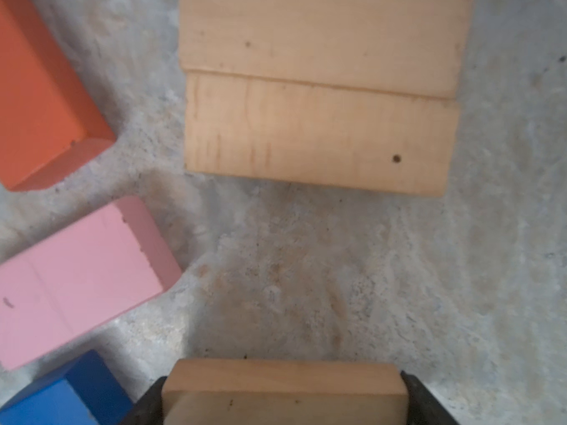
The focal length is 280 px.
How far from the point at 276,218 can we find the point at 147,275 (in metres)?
0.04

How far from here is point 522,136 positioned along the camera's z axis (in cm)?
9.3

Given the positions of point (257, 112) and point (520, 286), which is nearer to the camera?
point (257, 112)

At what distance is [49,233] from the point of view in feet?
0.32

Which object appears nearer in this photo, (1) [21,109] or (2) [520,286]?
(1) [21,109]

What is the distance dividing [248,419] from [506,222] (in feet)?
0.35

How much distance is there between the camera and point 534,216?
0.316 feet

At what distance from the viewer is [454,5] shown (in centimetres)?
7.5

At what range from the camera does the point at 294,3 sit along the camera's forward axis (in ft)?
0.25

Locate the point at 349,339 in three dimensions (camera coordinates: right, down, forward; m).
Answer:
(0.025, 0.045, 0.103)

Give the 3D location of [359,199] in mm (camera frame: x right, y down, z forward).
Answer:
(26, -4, 96)

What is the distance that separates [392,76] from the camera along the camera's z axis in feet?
0.25

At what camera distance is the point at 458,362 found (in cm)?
10.4

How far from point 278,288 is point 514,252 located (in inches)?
3.35

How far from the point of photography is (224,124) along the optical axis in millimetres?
79

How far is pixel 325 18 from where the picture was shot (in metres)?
0.08

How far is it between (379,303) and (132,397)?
10.1 centimetres

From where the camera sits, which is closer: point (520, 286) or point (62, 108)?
point (62, 108)

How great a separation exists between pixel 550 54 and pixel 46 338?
0.585 feet

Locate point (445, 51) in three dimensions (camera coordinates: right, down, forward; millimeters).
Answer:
(43, -40, 76)

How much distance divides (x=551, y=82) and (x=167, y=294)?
0.14m
